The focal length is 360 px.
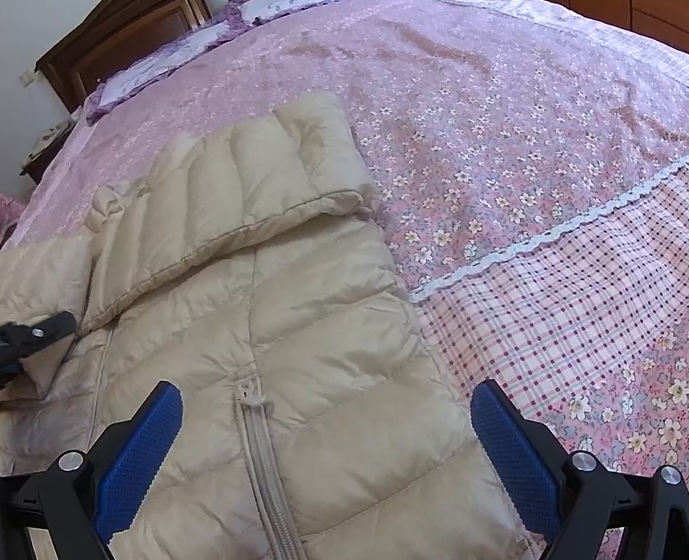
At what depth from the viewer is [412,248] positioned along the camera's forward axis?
209mm

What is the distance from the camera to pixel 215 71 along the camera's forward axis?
76.0 centimetres

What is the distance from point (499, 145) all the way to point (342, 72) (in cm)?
31.6

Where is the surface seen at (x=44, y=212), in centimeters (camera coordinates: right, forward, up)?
(-70.6, 62.3, 16.7)

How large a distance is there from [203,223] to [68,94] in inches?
80.75

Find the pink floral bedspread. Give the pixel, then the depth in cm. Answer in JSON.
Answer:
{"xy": [562, 138], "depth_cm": 24.1}

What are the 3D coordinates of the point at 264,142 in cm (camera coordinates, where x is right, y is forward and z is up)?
(-6.8, 28.8, 11.8)

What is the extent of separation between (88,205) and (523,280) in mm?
622

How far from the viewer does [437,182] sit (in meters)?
0.240

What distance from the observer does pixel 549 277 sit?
0.169m

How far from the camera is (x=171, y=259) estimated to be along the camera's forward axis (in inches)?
8.91

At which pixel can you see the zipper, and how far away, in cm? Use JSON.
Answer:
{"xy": [269, 490], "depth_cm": 12.5}

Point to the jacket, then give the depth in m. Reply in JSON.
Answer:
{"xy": [304, 349], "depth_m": 0.164}

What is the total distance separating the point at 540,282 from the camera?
0.550 ft

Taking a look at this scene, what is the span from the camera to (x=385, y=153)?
288 millimetres

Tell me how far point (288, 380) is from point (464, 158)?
0.662 feet

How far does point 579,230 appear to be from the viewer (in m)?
0.181

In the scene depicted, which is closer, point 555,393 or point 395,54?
point 555,393

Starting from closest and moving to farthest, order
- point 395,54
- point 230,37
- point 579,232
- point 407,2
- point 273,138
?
point 579,232
point 273,138
point 395,54
point 407,2
point 230,37

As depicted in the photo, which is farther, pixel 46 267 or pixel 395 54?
pixel 395 54
